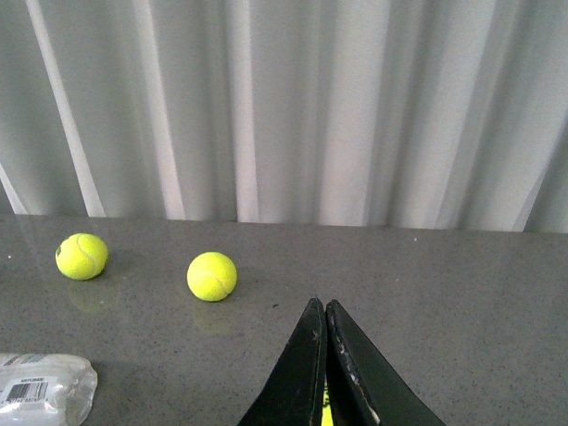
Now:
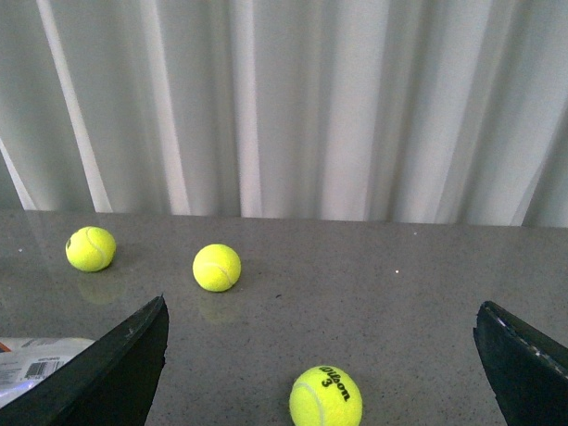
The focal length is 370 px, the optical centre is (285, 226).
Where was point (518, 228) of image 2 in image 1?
[520, 233]
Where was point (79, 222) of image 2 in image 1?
[71, 227]
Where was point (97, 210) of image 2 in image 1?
[90, 215]
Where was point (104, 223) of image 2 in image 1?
[97, 228]
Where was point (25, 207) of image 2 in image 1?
[16, 212]
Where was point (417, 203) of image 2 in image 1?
[417, 208]
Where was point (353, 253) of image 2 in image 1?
[352, 260]
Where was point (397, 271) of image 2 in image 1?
[397, 279]
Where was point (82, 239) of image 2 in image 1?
[72, 247]
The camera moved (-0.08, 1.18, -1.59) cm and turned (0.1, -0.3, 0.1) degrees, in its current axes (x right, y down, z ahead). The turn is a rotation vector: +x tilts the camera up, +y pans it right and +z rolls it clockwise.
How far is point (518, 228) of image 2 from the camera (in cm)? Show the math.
Match in image 1: (520, 233)
Lens distortion: small
With the camera's turn undone = (520, 233) rotated by (-0.1, 0.3, -0.1) degrees = (523, 233)
Disparity in x = 523 - 518 = 5 px, too small to triangulate
Depth by eye ~ 72.6 cm
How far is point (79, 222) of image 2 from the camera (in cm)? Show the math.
Match in image 1: (71, 227)
Lens distortion: small
With the camera's turn undone = (71, 227) rotated by (-0.1, 0.3, -0.1) degrees = (74, 228)
Disparity in y = 228 - 222 = 6 px, too small to triangulate
Depth by eye ~ 69.3 cm
